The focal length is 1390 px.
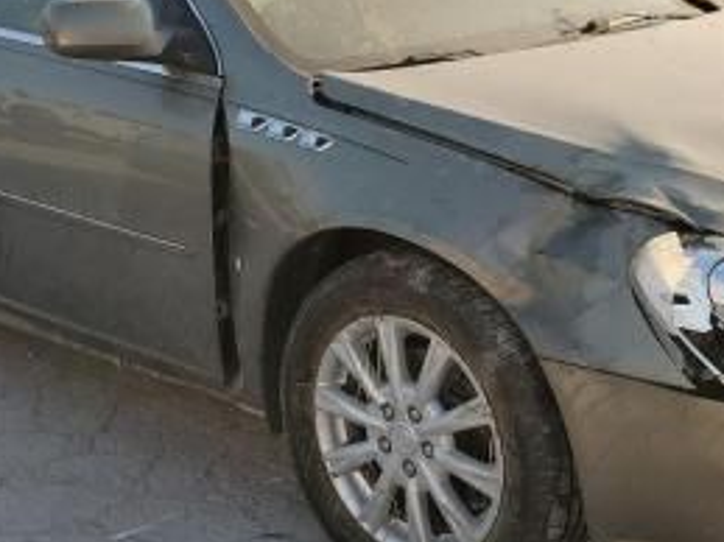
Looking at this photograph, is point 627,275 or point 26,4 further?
point 26,4

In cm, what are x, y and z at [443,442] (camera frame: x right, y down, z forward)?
(18, 37, 303)

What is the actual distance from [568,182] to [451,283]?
34 cm

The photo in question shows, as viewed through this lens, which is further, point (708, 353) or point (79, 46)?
point (79, 46)

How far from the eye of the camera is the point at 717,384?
256cm

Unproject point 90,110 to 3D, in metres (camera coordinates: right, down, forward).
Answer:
(-0.71, -0.42, 3.67)

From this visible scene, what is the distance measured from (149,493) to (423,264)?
1204mm

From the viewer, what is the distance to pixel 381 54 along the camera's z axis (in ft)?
11.3

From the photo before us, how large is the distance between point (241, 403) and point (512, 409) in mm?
956

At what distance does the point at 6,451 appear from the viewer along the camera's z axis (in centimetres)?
403

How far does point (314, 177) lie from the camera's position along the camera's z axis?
10.4 feet

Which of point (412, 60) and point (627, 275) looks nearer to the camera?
point (627, 275)

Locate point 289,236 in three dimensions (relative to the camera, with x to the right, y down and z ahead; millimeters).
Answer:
(-166, -81, 3225)

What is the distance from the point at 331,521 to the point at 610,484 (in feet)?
2.74

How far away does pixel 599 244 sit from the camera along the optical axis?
8.86ft

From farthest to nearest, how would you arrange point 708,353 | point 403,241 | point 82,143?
point 82,143 > point 403,241 > point 708,353

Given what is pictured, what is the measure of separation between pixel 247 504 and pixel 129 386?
93 centimetres

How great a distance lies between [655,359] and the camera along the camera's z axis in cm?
260

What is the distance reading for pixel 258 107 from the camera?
130 inches

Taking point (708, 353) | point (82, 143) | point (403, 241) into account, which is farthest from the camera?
point (82, 143)

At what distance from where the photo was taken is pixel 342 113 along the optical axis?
10.4ft

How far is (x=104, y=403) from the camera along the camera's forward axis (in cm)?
435

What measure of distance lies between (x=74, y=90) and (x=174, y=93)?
39 centimetres
